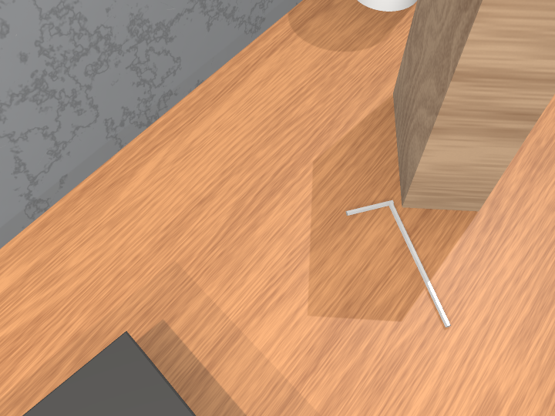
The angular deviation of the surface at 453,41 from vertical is 0 deg.
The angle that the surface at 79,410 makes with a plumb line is 90 deg.
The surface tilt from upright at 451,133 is 0 deg.
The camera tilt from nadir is 32 deg.
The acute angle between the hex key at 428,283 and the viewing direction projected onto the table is 15 deg.
